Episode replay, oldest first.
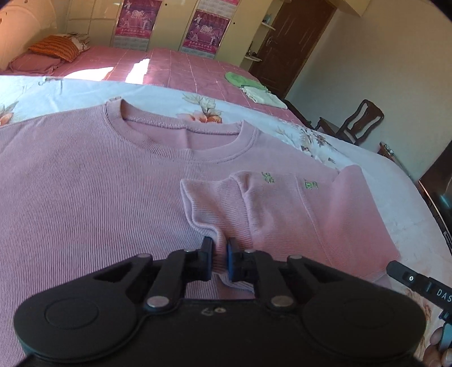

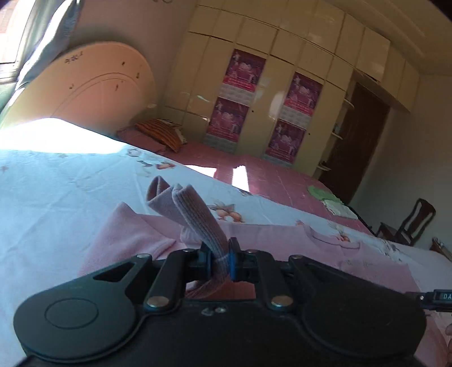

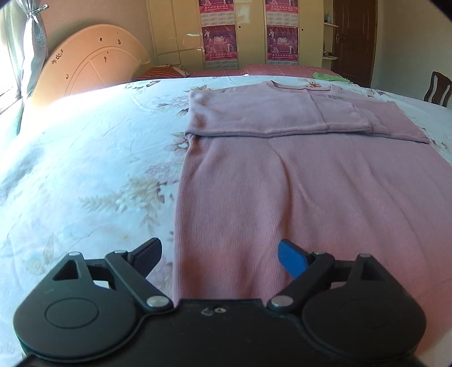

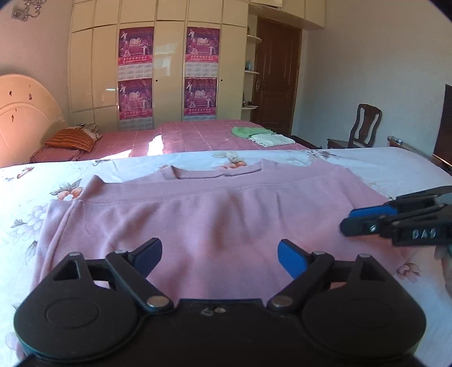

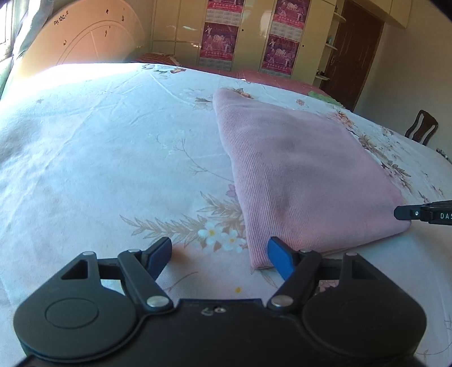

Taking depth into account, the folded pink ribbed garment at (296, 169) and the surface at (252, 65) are 99 inches apart.
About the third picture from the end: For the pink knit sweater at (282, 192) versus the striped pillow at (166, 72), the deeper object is the striped pillow.
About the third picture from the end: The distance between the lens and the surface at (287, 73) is 58 inches.
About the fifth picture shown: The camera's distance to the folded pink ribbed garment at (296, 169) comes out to 8 inches.
